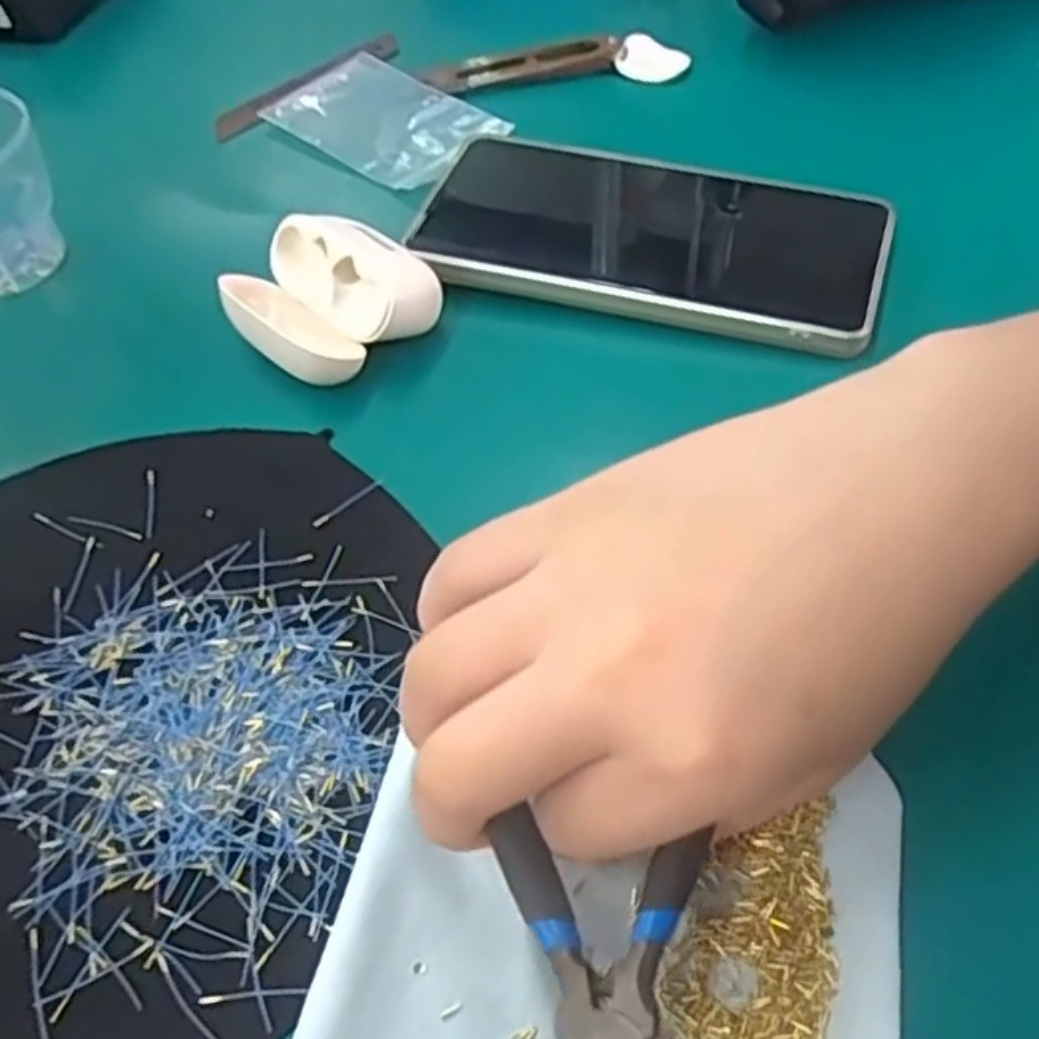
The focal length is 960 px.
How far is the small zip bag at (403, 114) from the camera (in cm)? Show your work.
Edge pixels: (262, 116), (513, 126)
True size across the line of sight ≈ 10.5 cm
Size in the image = √((513 − 262)² + (126 − 116)²) = 251 px
Distance = focal length × true size ÷ size in the image = 960 × 10.5 ÷ 251 = 40.2 cm
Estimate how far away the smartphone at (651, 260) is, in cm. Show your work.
Edge pixels: (427, 200), (883, 287)
True size across the line of sight ≈ 16.8 cm
Size in the image = √((883 − 427)² + (287 − 200)²) = 464 px
Distance = focal length × true size ÷ size in the image = 960 × 16.8 ÷ 464 = 34.8 cm
